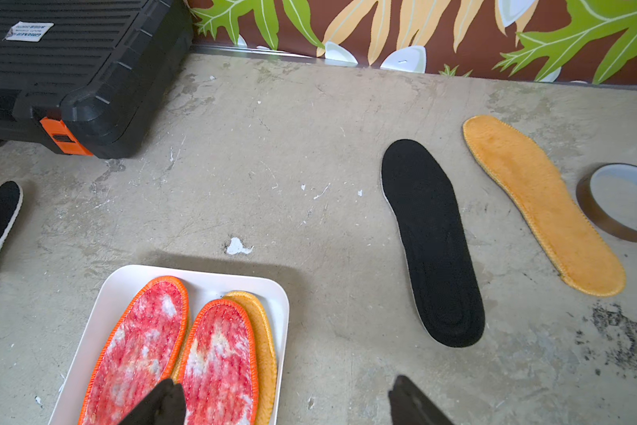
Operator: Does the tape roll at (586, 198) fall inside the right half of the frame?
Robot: Yes.
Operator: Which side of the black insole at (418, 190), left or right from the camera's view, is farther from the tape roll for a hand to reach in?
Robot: Left.
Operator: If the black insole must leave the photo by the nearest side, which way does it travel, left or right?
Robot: Right.
